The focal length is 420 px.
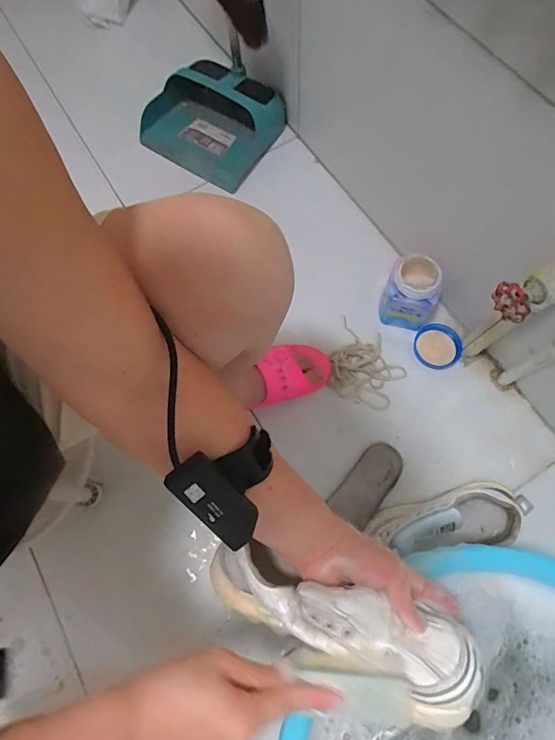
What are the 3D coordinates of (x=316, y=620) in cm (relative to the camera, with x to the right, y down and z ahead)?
(3.5, 22.8, 38.5)

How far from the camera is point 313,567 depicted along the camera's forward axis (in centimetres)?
37.5

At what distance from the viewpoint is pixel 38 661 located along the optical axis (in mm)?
574

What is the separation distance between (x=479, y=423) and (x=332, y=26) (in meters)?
0.648

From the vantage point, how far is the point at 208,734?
297 millimetres

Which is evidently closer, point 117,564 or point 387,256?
point 117,564

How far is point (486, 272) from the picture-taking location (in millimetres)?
793

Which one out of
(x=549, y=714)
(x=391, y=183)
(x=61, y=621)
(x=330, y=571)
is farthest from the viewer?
(x=391, y=183)

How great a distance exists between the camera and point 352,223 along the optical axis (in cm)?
82.7

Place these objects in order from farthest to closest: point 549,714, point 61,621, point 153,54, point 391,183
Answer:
1. point 153,54
2. point 391,183
3. point 61,621
4. point 549,714

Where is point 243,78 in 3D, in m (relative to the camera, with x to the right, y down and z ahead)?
(-0.065, -0.561, 0.809)

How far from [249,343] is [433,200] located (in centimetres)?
60.3

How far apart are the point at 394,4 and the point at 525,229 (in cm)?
37.2

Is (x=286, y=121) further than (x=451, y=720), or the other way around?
(x=286, y=121)

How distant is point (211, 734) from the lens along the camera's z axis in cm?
29.7

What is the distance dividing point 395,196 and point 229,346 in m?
0.632

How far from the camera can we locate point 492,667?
44.3cm

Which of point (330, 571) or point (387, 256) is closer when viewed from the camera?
point (330, 571)

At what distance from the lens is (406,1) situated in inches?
18.95

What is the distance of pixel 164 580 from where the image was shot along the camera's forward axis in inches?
25.18

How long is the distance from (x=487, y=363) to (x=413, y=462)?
213mm

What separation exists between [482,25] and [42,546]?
843 millimetres

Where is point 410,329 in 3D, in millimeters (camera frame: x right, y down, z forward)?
(231, -70, 728)
